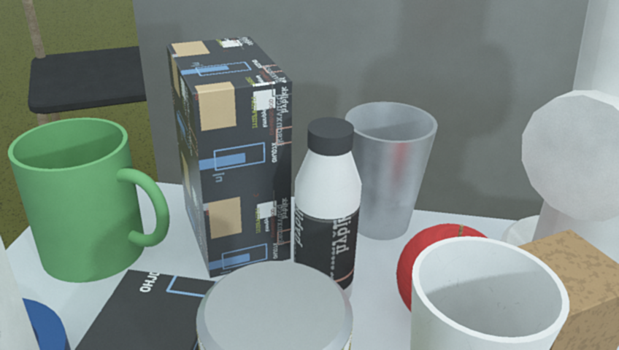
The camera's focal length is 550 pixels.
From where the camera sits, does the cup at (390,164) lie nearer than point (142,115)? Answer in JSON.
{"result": true}
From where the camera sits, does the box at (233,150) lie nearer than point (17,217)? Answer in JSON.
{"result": true}
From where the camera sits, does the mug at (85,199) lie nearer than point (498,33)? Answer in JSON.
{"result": true}
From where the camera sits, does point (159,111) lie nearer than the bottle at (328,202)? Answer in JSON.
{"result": false}
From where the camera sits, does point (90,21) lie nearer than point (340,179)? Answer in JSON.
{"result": false}
